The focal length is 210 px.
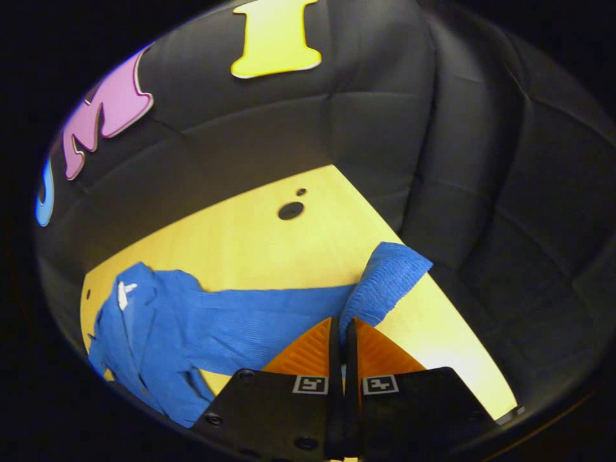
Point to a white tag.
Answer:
[124, 292]

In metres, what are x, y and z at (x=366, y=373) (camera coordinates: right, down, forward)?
(0.023, 0.074, 0.069)

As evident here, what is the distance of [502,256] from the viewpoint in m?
0.370

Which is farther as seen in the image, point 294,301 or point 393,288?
point 294,301

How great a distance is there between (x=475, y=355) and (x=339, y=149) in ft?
1.707

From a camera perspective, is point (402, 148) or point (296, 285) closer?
point (296, 285)

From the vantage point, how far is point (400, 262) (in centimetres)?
15.5

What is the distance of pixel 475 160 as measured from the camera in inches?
13.79

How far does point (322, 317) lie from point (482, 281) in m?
0.599

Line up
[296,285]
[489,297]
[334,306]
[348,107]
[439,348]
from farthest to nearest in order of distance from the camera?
[489,297] > [348,107] > [296,285] > [334,306] > [439,348]

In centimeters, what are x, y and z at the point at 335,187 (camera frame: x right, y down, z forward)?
(5.8, -10.7, 42.4)

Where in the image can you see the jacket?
(137, 333)

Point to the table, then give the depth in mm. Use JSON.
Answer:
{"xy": [258, 244], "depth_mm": 342}

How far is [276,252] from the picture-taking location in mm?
318

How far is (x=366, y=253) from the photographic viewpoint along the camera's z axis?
274 millimetres

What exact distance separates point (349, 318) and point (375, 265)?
5.4cm

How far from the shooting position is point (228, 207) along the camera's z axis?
1.522ft

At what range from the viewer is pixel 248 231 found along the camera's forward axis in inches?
14.76

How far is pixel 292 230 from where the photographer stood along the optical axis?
34.9 cm

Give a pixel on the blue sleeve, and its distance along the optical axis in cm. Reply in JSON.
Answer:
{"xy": [284, 314], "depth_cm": 22.9}

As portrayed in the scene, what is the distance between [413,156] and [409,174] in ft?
0.254
